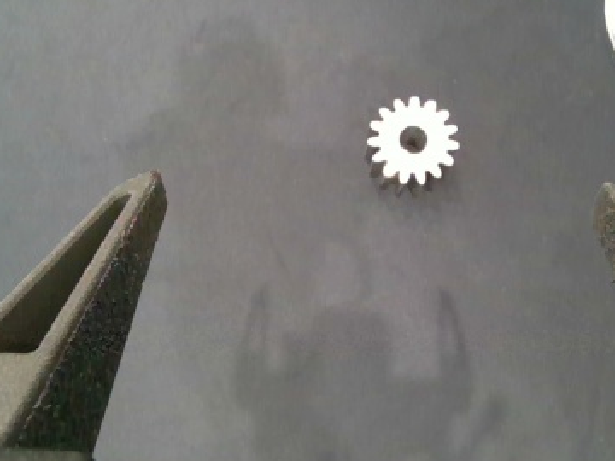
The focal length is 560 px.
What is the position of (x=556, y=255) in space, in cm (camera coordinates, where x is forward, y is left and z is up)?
(32.3, -14.8, -1.5)

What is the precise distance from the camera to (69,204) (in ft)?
1.105

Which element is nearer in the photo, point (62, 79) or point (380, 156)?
point (380, 156)

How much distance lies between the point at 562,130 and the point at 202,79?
0.225 meters

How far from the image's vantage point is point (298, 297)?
1.069 ft

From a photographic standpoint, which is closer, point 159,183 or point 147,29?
point 159,183

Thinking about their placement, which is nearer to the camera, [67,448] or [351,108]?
[67,448]

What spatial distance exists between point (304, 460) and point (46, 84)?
27.3 cm

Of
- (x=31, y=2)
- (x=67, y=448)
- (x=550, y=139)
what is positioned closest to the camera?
(x=67, y=448)

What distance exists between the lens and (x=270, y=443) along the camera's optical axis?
1.037 feet

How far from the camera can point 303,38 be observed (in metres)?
0.346

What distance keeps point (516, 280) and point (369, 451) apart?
0.425 ft

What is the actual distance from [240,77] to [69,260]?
0.266 meters

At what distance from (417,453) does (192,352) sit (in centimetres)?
14.0

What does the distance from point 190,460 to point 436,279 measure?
6.82 inches

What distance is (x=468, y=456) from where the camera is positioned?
0.311 meters

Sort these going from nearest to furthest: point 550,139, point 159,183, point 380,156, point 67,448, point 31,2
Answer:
point 67,448 < point 159,183 < point 380,156 < point 550,139 < point 31,2

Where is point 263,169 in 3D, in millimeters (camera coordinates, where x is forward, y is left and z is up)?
(336, 26, 37)

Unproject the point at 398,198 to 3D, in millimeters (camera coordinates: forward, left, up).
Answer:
(331, -55, 19)

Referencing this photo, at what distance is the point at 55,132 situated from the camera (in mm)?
343

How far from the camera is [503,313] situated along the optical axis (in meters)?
0.320

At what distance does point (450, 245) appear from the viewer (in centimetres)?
32.6

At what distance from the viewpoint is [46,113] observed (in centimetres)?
34.4
